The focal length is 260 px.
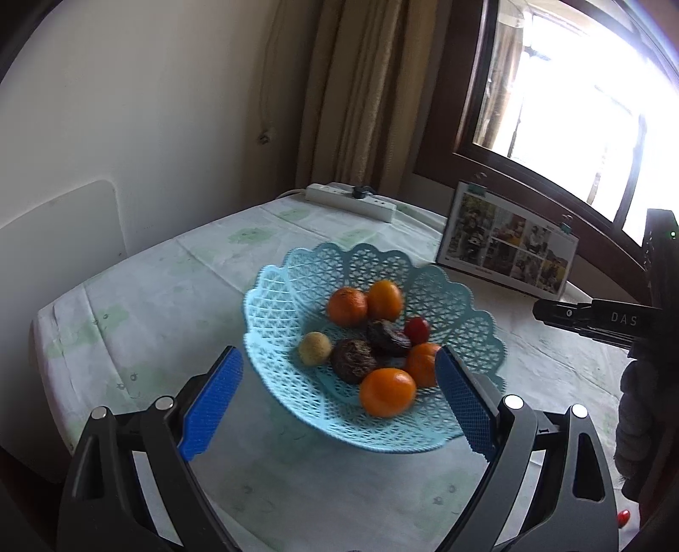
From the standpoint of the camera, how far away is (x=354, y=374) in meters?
0.185

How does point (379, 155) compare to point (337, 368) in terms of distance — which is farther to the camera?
point (379, 155)

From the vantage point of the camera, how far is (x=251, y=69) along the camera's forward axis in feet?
1.730

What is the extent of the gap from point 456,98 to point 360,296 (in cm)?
80.1

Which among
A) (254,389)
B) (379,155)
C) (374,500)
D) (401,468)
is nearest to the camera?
(374,500)

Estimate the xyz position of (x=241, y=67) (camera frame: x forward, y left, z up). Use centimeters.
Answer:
(49.8, 26.0, 57.1)

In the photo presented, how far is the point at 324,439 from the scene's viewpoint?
0.517 feet

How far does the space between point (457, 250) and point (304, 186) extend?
622 mm

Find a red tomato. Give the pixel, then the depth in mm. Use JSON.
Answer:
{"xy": [416, 329], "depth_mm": 230}

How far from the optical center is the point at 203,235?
0.346 meters

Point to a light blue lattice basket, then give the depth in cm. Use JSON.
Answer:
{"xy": [454, 297], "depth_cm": 25.0}

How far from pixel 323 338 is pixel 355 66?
31.57 inches

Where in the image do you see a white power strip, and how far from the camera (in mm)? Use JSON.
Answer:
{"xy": [349, 202], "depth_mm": 510}

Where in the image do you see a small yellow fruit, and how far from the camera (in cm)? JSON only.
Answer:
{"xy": [313, 349], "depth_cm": 19.6}

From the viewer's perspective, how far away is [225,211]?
720mm

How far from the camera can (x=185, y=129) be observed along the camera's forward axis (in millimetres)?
484

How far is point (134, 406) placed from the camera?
0.435 feet

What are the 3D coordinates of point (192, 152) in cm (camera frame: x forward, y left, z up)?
(53.6, 36.9, 32.1)

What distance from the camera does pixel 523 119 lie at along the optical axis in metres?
0.679

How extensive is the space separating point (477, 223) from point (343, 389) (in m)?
0.339

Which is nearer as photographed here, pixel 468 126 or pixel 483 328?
pixel 483 328

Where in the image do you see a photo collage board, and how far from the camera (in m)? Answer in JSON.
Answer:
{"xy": [507, 246], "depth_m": 0.375}
